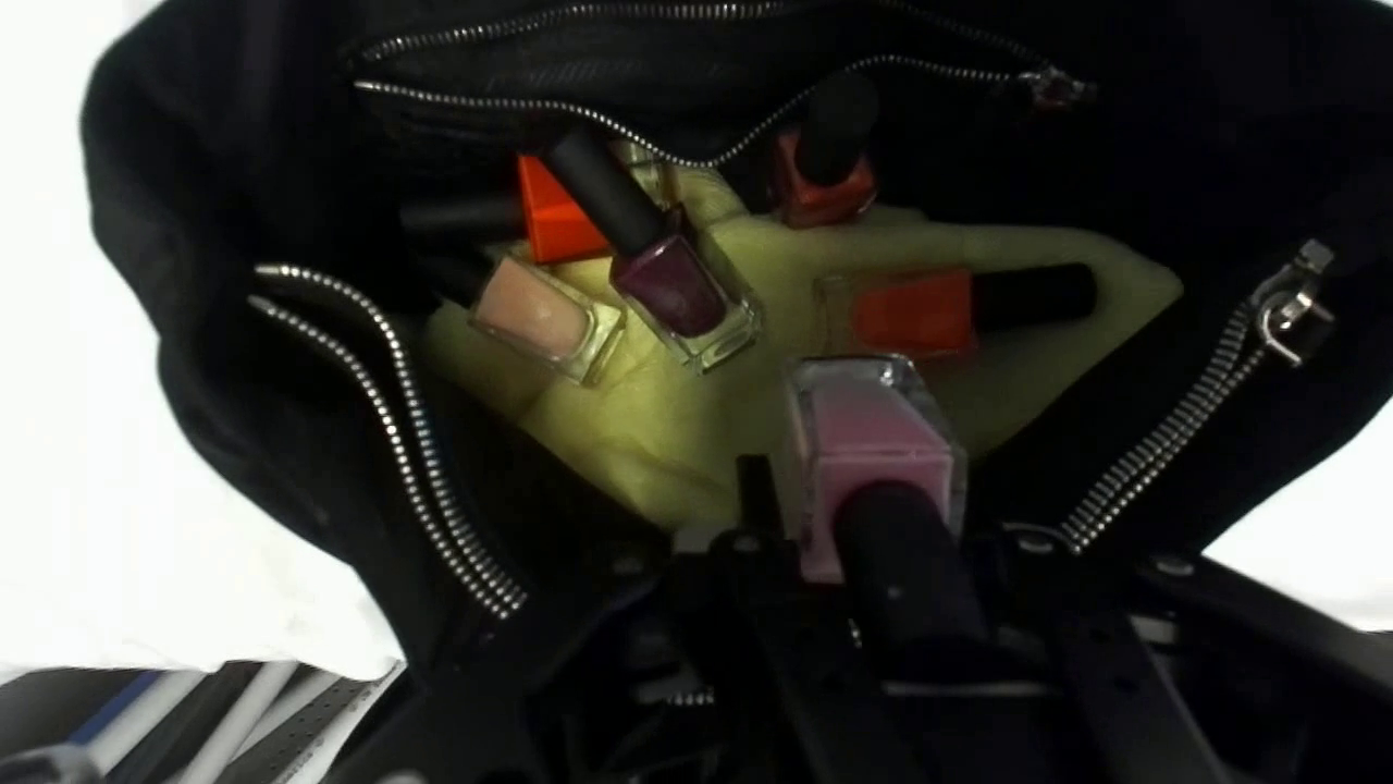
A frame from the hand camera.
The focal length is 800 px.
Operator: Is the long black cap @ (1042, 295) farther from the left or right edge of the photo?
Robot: left
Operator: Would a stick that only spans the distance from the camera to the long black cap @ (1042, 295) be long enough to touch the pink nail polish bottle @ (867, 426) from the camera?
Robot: yes
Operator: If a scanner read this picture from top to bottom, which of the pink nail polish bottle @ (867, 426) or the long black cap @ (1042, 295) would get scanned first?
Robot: the long black cap
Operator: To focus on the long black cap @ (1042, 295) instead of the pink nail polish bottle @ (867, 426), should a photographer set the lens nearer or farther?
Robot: farther
